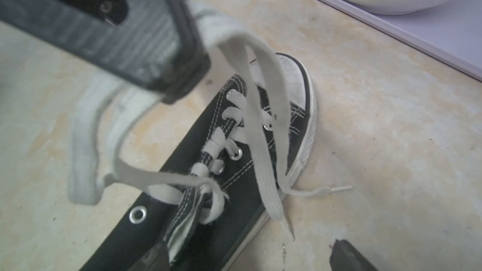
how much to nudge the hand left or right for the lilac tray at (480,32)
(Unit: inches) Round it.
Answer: right: 10 in
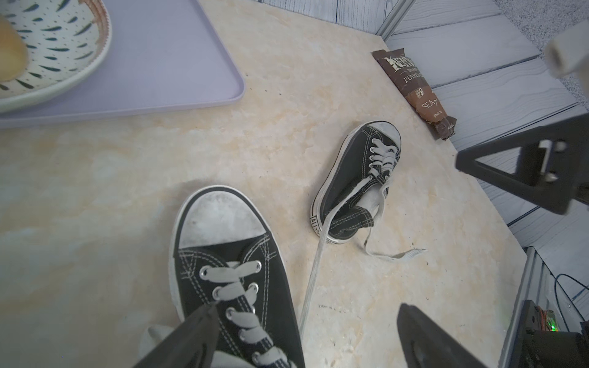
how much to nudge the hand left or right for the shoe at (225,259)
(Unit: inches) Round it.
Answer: left: 2 in
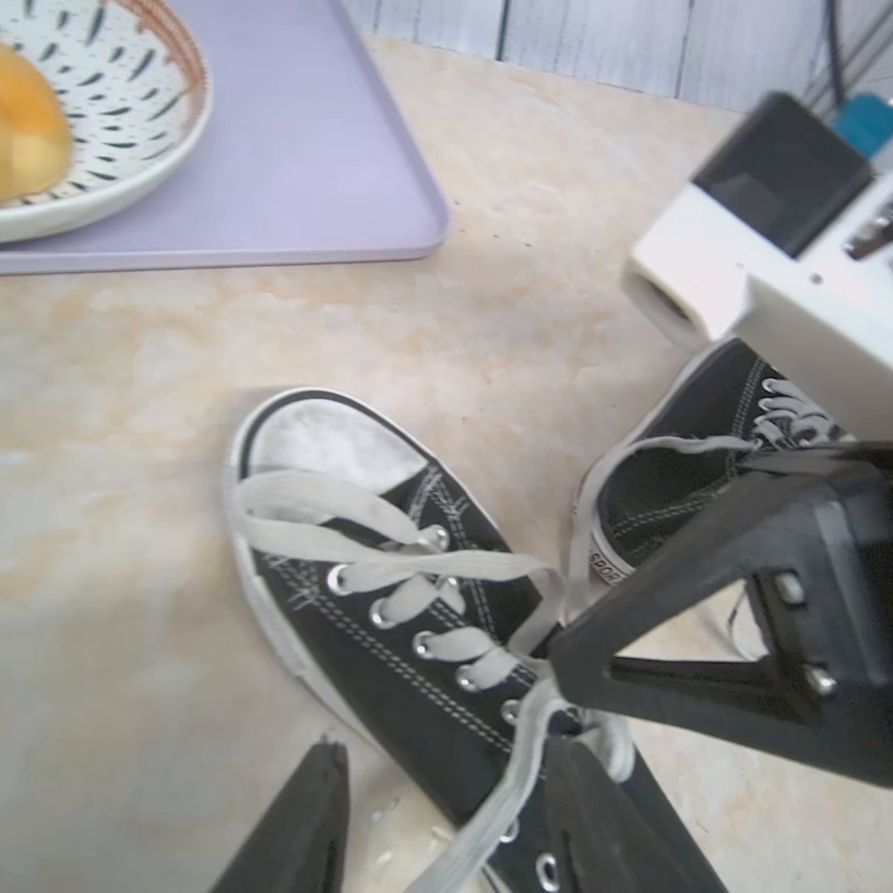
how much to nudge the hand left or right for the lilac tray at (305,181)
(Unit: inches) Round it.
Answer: left: 3 in
